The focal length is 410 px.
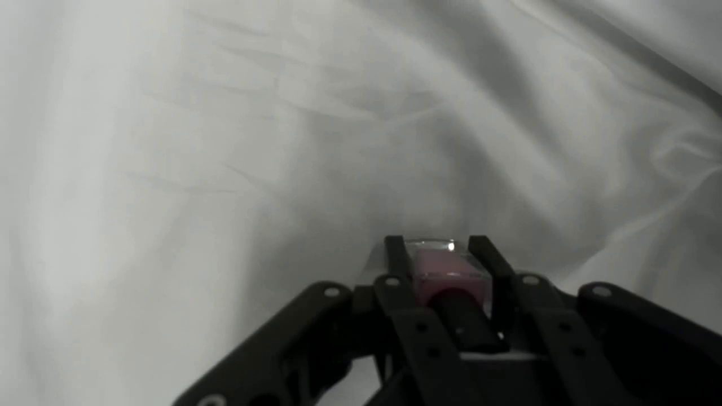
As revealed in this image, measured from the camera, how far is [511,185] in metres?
0.17

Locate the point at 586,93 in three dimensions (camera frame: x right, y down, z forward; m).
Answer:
(0.088, -0.044, 0.163)

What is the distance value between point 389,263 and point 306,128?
62mm

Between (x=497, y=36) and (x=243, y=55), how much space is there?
9.8 cm

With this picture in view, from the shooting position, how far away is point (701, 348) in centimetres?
9.5

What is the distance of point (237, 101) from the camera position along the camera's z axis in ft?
0.53

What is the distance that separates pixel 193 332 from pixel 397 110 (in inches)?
4.88

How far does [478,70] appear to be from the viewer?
0.16 metres

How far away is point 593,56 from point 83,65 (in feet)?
0.64

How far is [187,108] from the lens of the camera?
16.0cm

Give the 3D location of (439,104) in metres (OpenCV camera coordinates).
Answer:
(0.030, -0.040, 0.162)

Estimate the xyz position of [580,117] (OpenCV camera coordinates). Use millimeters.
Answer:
(86, -35, 163)

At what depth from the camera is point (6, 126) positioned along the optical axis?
0.517ft

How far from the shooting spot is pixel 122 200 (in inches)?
6.44

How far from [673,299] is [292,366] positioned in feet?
0.54

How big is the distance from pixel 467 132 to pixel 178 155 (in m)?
0.11

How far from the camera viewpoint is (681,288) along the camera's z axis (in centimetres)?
17.3

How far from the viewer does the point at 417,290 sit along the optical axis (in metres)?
0.14
